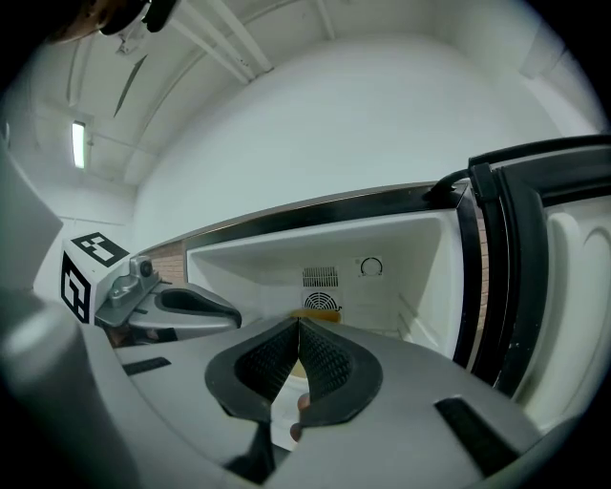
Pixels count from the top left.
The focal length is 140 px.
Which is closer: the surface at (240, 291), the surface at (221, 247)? the surface at (221, 247)
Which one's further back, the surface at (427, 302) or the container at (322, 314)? the container at (322, 314)
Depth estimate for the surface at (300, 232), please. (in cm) 13.6 cm
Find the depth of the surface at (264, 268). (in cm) 40.6 cm
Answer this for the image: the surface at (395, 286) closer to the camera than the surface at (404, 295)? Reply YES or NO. NO
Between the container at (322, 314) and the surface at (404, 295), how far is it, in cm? 19.0 cm
